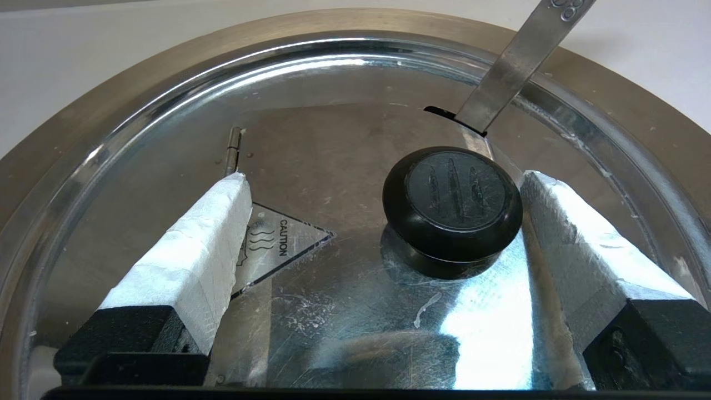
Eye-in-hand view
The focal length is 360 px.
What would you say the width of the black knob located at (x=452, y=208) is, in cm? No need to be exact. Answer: roughly 4 cm
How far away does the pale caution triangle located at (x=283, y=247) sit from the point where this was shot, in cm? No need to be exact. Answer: roughly 12 cm
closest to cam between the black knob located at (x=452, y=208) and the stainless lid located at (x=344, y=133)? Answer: the black knob
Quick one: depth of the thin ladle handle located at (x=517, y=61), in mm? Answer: roughly 140 mm
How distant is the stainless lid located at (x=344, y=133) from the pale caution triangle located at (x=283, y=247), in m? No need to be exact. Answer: roughly 0.06 m
